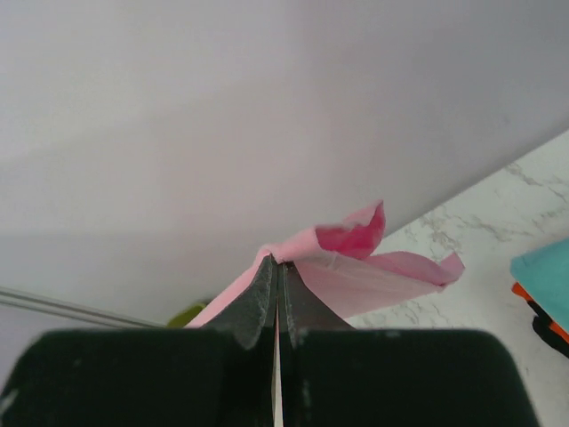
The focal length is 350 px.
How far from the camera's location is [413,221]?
2.235ft

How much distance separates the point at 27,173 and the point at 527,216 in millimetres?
784

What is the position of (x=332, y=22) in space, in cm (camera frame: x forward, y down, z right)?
(39.8, -22.1, 5.7)

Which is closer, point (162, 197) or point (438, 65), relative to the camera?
point (438, 65)

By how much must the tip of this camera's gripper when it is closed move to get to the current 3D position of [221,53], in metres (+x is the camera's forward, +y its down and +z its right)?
(0.271, -0.216, -0.072)

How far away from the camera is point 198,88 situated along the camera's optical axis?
0.453 meters

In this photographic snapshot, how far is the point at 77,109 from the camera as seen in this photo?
18.37 inches

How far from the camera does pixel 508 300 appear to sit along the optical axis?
1.643 ft

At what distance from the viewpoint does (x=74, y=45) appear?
40.3cm

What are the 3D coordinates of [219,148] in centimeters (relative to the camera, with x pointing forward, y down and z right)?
(52.9, -10.1, -9.7)

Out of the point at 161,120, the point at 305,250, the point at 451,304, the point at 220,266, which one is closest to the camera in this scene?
the point at 305,250

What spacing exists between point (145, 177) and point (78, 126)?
4.75 inches

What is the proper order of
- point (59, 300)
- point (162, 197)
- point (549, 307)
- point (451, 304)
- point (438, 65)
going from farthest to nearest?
point (59, 300)
point (162, 197)
point (451, 304)
point (438, 65)
point (549, 307)

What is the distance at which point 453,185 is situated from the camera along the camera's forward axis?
625mm

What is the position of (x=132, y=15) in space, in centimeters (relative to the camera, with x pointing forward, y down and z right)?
(38.2, -22.1, -16.8)

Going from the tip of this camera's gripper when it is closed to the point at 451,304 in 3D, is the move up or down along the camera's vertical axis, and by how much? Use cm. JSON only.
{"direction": "down", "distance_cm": 12.6}

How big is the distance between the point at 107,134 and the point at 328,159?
0.335 metres

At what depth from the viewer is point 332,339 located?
33 millimetres

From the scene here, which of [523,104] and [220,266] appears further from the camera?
[220,266]

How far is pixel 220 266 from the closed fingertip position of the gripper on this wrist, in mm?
662

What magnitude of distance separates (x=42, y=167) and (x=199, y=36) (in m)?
0.340

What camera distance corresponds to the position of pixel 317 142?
0.533 metres

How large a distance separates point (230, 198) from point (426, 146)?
13.28 inches

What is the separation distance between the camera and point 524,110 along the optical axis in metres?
0.509

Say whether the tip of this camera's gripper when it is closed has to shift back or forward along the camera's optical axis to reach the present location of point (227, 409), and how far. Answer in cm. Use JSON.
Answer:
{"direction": "back", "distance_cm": 11.0}

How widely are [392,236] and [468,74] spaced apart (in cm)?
34.1

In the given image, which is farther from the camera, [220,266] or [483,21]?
[220,266]
